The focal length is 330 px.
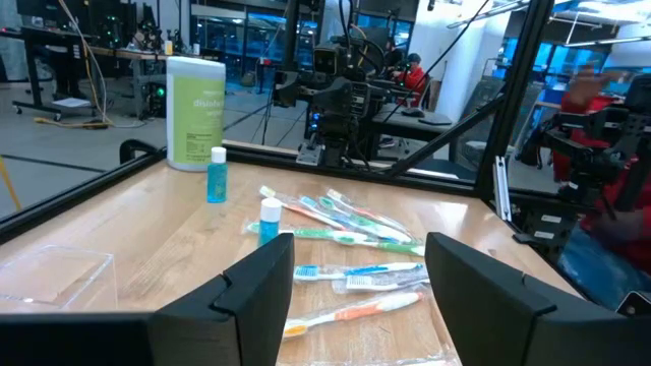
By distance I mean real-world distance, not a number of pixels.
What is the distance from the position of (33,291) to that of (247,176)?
407 mm

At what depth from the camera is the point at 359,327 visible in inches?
12.97

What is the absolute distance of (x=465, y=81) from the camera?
4.638 meters

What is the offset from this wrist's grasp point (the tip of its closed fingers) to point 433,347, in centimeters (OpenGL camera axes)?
(9.3, -13.8, -20.9)

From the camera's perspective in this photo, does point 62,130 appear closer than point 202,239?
No

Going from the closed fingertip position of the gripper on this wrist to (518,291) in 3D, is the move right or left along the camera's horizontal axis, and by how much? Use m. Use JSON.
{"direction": "right", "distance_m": 0.028}

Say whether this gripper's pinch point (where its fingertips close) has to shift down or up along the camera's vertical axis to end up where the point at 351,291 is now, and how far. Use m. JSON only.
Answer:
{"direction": "down", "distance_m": 0.102}

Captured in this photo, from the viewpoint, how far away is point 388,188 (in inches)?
28.78

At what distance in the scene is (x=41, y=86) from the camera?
3.921 m

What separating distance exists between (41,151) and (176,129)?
306.3 cm

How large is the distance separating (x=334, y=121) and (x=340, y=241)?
0.330 metres

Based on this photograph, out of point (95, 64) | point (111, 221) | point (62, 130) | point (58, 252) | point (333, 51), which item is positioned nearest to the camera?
point (58, 252)

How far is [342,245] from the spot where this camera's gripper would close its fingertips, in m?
0.372

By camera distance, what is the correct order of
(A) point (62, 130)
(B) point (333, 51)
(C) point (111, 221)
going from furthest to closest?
(A) point (62, 130) → (B) point (333, 51) → (C) point (111, 221)

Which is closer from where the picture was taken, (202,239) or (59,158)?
(202,239)

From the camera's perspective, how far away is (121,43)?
4.084 m

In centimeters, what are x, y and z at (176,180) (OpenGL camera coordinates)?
(-28.0, 1.0, -60.6)

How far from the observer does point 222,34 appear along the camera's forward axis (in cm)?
470.9

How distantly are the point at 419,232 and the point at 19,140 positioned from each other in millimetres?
3797

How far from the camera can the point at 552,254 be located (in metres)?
0.793

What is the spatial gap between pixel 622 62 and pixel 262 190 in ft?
18.756

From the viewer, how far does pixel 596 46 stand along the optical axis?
172.36 inches

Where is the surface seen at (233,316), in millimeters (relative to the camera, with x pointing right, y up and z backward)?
(-17, -23, -59)

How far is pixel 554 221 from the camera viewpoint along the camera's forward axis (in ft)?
2.507

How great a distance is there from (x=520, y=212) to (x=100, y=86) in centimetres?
487.5

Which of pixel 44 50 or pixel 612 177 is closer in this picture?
pixel 612 177

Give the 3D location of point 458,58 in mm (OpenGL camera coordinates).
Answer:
(1826, 1793, -4602)
